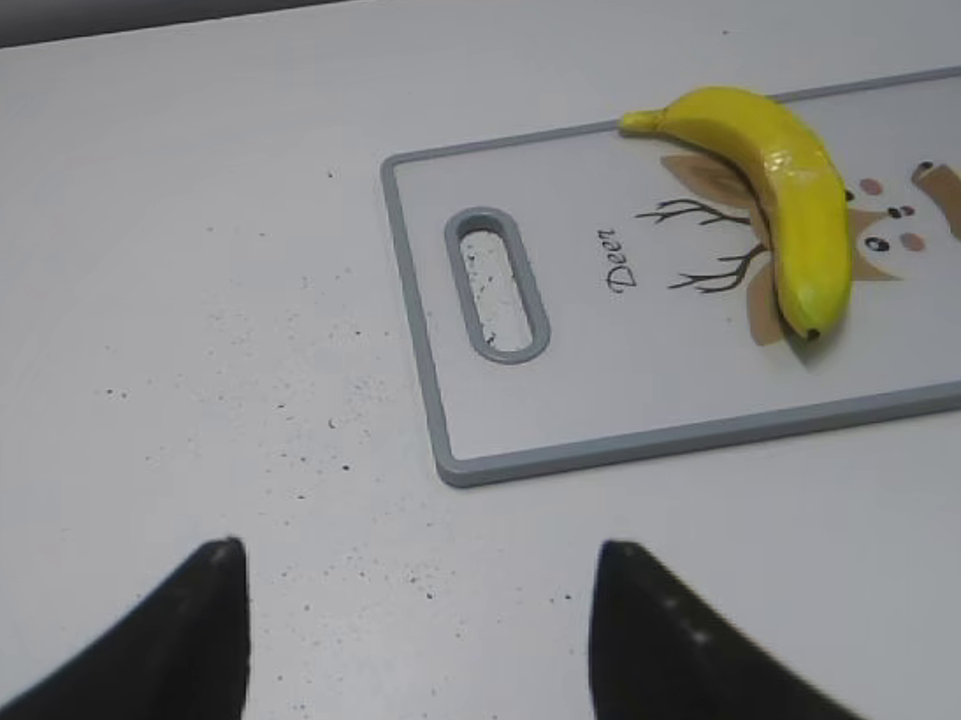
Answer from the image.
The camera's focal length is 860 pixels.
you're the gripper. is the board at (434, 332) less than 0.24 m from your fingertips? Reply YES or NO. NO.
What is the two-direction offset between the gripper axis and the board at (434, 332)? Right 0.011 m, down 0.053 m.
